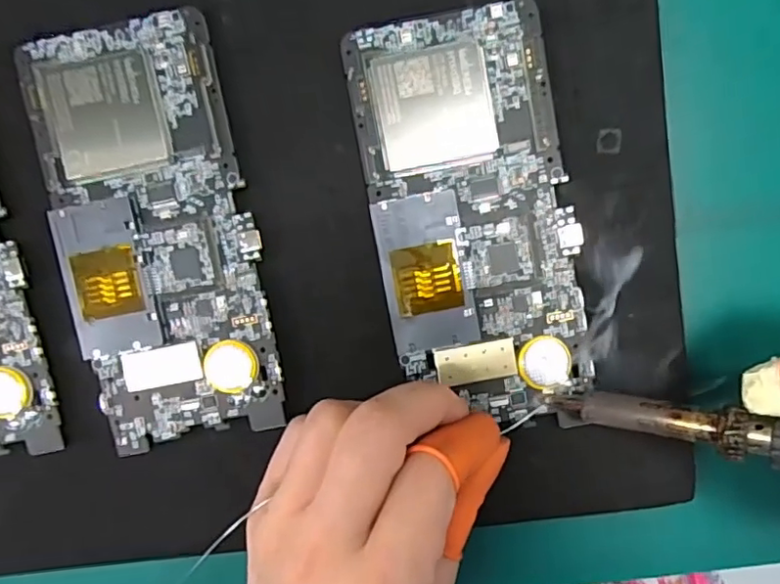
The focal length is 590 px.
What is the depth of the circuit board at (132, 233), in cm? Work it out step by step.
Opposite edges: (106, 25), (208, 429)
Physical size ~ 15.5 cm
Size in the image = sqrt((208 - 106)**2 + (429 - 25)**2) = 417 px
Distance from the camera = focal length * physical size / size in the image = 590 * 15.5 / 417 = 21.9 cm
